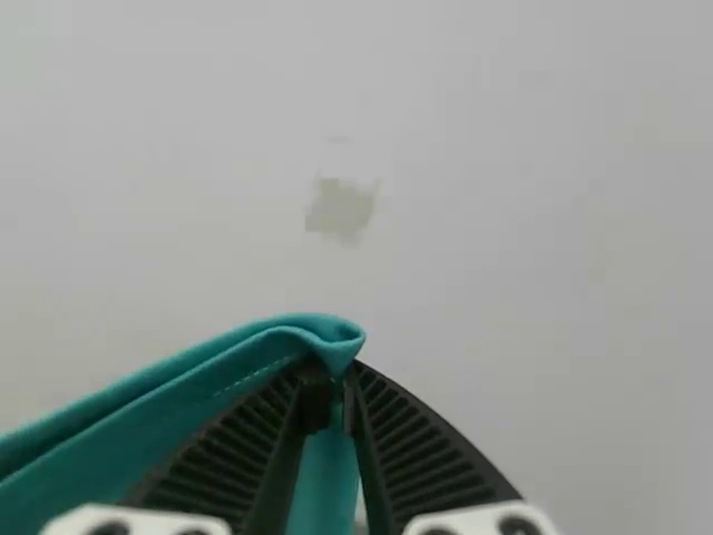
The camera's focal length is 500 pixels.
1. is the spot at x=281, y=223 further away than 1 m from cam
no
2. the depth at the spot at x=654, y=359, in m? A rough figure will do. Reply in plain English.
0.38 m from the camera.
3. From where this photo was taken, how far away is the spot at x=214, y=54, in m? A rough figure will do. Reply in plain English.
The depth is 0.41 m.
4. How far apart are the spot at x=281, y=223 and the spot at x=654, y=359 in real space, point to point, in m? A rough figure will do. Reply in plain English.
The distance is about 0.30 m.
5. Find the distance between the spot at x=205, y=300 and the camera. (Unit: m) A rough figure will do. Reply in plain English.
Maybe 0.41 m.
